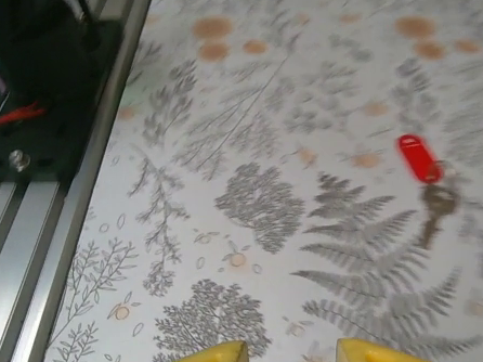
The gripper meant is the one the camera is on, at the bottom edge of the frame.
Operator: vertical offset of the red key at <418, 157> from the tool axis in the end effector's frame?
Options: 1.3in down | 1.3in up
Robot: 1.3in down
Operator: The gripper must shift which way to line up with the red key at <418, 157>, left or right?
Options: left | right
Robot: right
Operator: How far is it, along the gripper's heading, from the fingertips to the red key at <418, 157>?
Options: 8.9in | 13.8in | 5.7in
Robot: 8.9in
